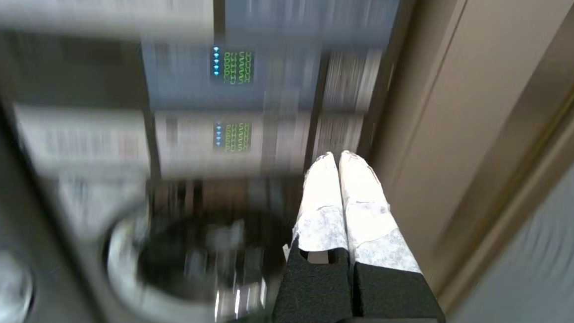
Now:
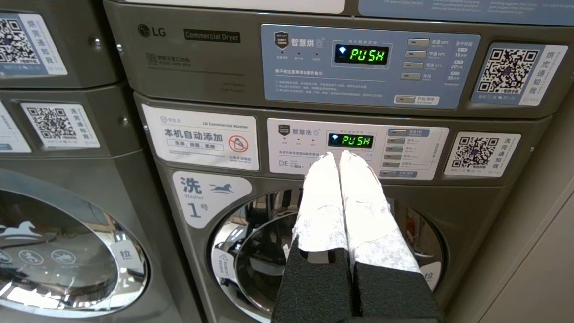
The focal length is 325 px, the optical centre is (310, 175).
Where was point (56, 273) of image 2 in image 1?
out of view
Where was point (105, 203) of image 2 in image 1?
out of view
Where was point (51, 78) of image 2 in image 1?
out of view
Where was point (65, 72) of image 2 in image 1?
out of view
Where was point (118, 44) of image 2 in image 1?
out of view
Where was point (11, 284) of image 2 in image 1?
out of view
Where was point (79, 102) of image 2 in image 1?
out of view
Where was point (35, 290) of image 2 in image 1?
out of view
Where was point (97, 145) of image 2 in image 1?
out of view
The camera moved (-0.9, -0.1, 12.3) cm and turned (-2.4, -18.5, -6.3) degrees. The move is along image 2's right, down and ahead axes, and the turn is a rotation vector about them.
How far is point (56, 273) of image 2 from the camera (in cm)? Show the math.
Match in image 1: out of view, so can't triangulate
Depth ≈ 82.0 cm
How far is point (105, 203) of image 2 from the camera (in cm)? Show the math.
Match in image 1: out of view, so can't triangulate
Depth ≈ 66.7 cm
